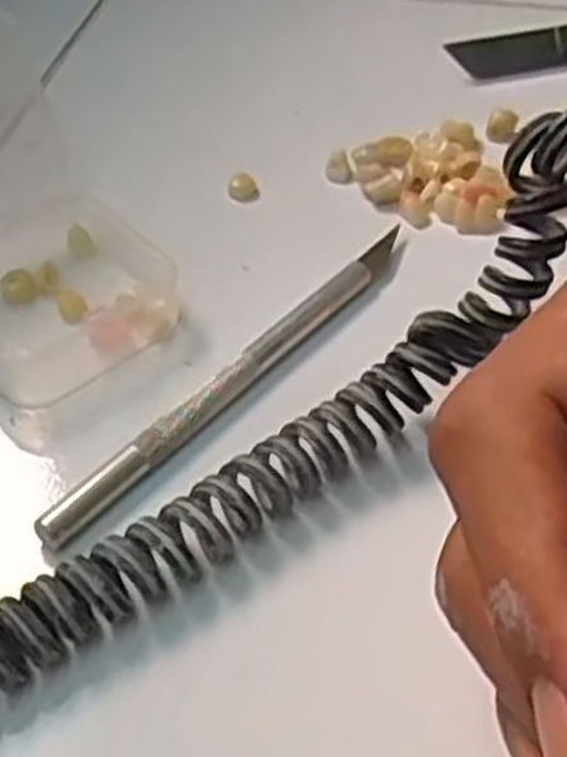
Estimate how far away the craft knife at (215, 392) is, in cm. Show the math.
Edge pixels: (41, 542), (398, 238)
Physical span across the line of sight ≈ 12.1 cm
Span in the image = √((398 - 41)² + (542 - 238)²) = 469 px
Focal length ≈ 1010 px
Depth = focal length · physical span / span in the image = 1010 · 12.1 / 469 = 26.1 cm
